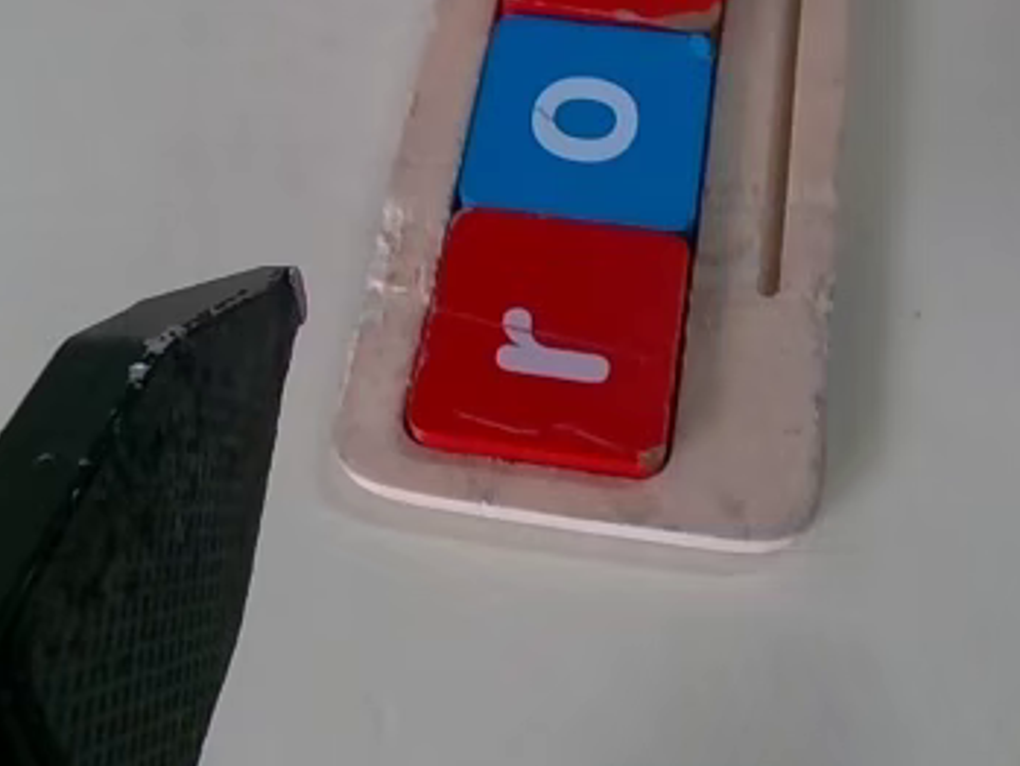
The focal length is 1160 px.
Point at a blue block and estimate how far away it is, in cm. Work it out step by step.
Position in the image: (588, 124)
Edges: (478, 107), (704, 135)
Size in the image = √((704 - 478)² + (135 - 107)²) = 228 px
Real size ≈ 3.0 cm
Depth = focal length · real size / size in the image = 1160 · 3.0 / 228 = 15.3 cm
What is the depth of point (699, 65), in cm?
15.5
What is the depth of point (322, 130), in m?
0.164
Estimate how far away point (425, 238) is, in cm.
14.8
